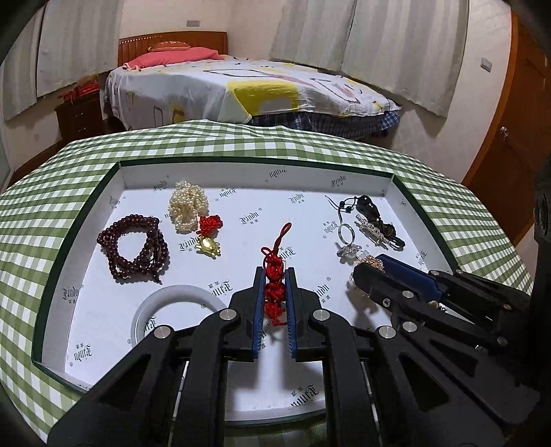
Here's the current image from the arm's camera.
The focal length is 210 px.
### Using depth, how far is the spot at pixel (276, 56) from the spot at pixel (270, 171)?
2.088 meters.

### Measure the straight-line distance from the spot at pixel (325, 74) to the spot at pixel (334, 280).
1.712 meters.

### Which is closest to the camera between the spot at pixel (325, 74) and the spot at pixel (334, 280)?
The spot at pixel (334, 280).

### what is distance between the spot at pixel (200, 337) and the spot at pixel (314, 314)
0.045 meters.

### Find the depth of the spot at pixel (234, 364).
0.104 meters.

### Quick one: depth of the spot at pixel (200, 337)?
0.063 meters.

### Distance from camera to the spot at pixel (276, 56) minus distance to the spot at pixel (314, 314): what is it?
1.525 meters.

